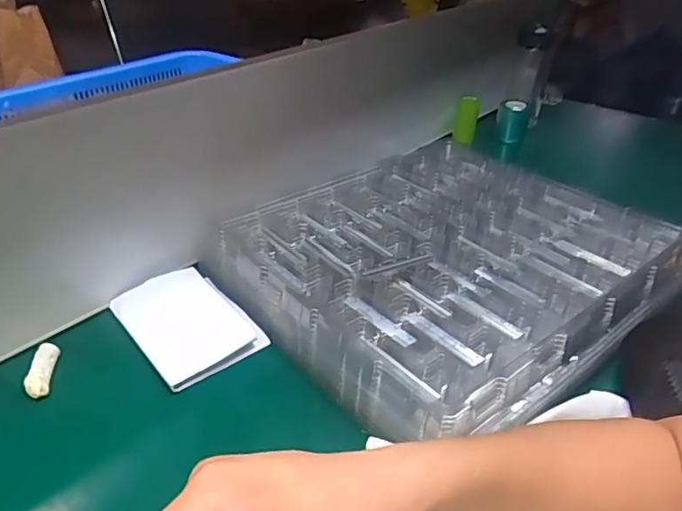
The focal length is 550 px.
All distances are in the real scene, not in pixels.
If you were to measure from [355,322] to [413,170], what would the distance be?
0.345 metres

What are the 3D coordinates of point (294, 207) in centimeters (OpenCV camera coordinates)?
(-5.8, -6.0, 68.7)

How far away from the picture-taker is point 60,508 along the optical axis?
0.401 m

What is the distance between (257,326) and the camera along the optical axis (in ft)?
1.848

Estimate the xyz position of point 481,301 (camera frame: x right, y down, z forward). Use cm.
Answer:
(14.0, 4.6, 55.8)

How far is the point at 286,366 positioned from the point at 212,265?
0.161 meters

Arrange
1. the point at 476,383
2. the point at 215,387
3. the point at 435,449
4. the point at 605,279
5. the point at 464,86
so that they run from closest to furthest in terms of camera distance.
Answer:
1. the point at 435,449
2. the point at 476,383
3. the point at 215,387
4. the point at 605,279
5. the point at 464,86

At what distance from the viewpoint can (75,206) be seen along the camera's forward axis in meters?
0.544

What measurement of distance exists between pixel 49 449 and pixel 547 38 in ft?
3.337

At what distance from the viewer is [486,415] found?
0.433m

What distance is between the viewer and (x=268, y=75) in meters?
0.648

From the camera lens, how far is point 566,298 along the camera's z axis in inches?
22.01

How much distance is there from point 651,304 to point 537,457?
33.5 centimetres

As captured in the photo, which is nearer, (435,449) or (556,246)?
(435,449)

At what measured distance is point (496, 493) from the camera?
0.919 feet

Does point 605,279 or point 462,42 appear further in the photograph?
point 462,42

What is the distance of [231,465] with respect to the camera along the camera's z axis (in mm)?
229

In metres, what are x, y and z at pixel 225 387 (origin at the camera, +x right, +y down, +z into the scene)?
(-0.108, 0.123, 0.506)

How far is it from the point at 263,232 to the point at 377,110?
0.352 metres

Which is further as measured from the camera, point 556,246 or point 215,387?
point 556,246

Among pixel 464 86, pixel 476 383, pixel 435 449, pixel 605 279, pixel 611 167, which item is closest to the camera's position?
pixel 435 449

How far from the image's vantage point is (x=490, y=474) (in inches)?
10.98

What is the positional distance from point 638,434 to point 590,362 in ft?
0.548
